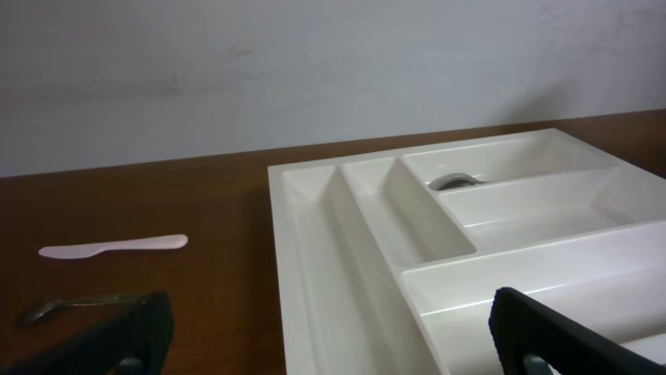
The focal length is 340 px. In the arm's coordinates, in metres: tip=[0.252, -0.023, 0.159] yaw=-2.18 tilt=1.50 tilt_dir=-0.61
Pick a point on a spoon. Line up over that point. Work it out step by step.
Spoon: pixel (45, 306)
Spot straight below the gripper: below the image
Gap right in the image ~ -0.279 m
Gap up in the image ~ 0.149 m
Image right, in the arm's axes = (cos(yaw), sin(yaw)) = (cos(-2.18), sin(-2.18)) = (-0.572, -0.820)
Image up, in the arm's axes = (-sin(yaw), cos(yaw)) = (0.820, -0.572)
Move = gap right * image right + gap up * image up = -0.279 * (-0.572, -0.820) + 0.149 * (0.820, -0.572) = (0.282, 0.144) m
New position = tip + move = (0.252, -0.023) + (0.282, 0.144) = (0.534, 0.121) m
Length of the move = sqrt(0.282**2 + 0.144**2) = 0.317 m
Already lined up (within 0.02 m)? 0.317 >= 0.02, so no
